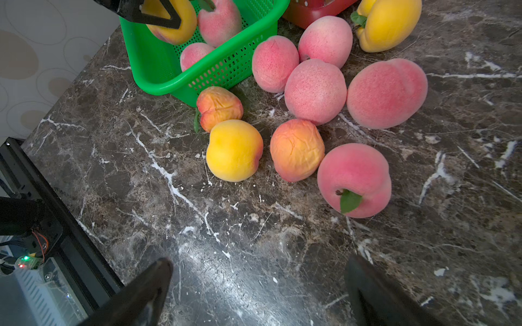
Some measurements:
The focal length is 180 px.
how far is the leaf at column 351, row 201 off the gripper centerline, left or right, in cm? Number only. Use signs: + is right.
+8.7
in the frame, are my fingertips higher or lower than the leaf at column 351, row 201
lower
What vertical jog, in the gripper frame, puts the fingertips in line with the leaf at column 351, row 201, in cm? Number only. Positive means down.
+2.3
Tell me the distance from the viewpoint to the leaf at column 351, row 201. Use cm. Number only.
17.6
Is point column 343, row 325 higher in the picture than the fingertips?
no
